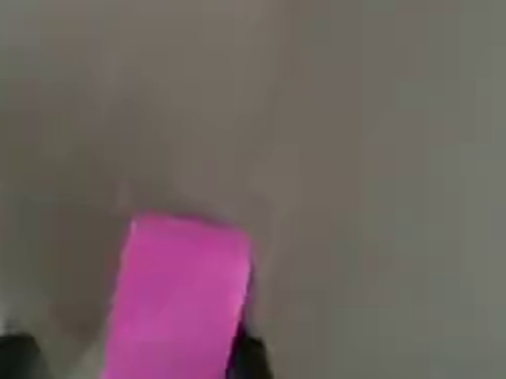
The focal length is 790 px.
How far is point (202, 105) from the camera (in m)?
0.14
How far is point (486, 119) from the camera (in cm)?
14.1
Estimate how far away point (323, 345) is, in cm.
15.4
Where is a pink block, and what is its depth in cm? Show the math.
Location: (174, 311)
Endpoints: (113, 298), (240, 324)
Apparent size = √((240 − 113)² + (324 − 298)²) = 130 px
Real size ≈ 2.3 cm
Distance = focal length × real size ÷ apparent size = 790 × 2.3 ÷ 130 = 14.0 cm
